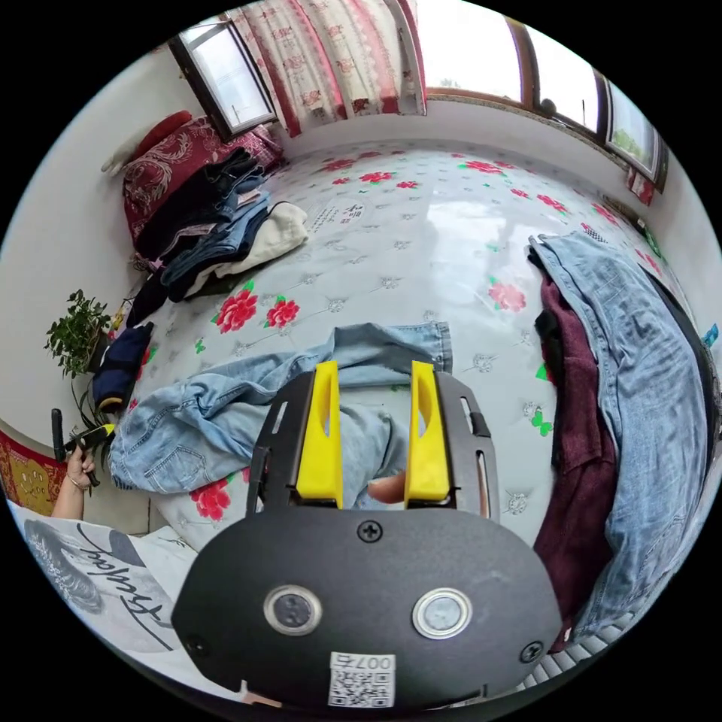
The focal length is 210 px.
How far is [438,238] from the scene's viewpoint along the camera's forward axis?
471 millimetres

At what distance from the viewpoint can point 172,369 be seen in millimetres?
500

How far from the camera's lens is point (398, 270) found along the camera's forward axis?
0.45 m

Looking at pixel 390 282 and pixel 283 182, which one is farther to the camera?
pixel 283 182

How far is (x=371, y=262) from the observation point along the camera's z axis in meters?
0.48

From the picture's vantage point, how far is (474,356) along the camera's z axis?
337mm

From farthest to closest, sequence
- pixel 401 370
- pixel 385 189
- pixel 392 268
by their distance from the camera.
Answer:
pixel 385 189
pixel 392 268
pixel 401 370

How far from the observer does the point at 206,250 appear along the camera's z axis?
1.448 ft

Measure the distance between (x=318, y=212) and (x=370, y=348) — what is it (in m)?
0.64

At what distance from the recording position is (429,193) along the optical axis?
1.898 ft

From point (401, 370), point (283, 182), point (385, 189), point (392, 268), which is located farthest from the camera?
point (283, 182)

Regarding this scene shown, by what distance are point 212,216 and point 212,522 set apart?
0.68m

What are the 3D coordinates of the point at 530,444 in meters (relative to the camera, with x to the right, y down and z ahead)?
(0.275, 0.122, 0.260)

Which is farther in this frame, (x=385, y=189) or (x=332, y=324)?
(x=385, y=189)

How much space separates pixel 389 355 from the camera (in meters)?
0.34

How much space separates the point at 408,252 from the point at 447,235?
5.28 inches

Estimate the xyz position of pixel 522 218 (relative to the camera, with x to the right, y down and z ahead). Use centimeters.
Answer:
(53.7, -48.9, 46.3)

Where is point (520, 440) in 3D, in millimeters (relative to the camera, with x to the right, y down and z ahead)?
(256, 115, 267)

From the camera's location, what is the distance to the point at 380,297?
1.408 ft

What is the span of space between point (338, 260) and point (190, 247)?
0.44 m

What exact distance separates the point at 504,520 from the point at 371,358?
0.34 metres

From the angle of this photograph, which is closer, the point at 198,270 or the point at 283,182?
the point at 198,270

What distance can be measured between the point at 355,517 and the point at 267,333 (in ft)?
1.57
